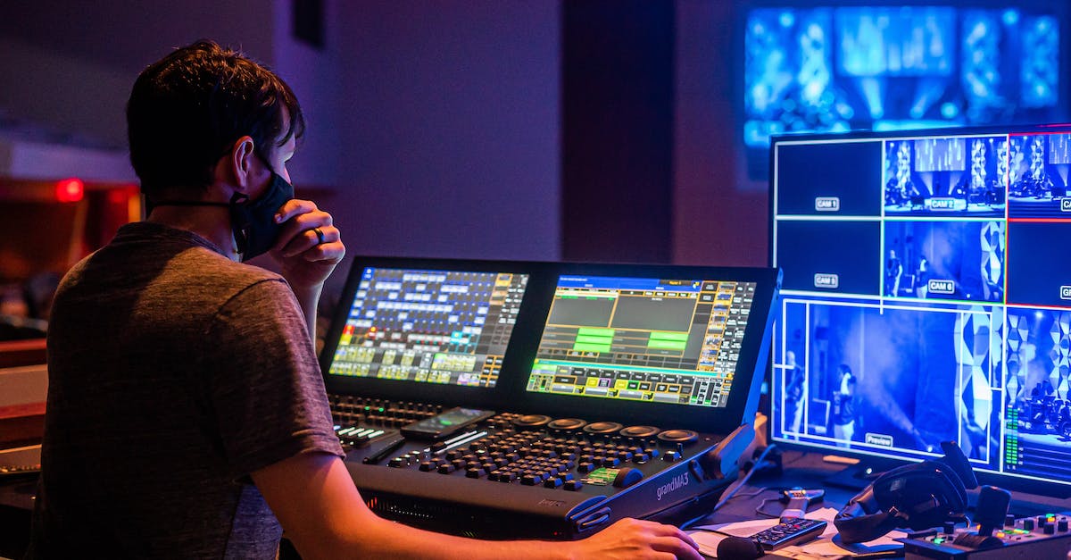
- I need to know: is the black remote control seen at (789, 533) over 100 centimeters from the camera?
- yes
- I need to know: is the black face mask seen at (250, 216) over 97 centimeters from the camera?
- yes
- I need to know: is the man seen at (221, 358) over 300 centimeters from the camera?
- no
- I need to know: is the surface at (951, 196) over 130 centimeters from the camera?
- yes
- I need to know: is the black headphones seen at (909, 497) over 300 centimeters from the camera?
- no
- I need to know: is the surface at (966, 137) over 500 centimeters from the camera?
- no
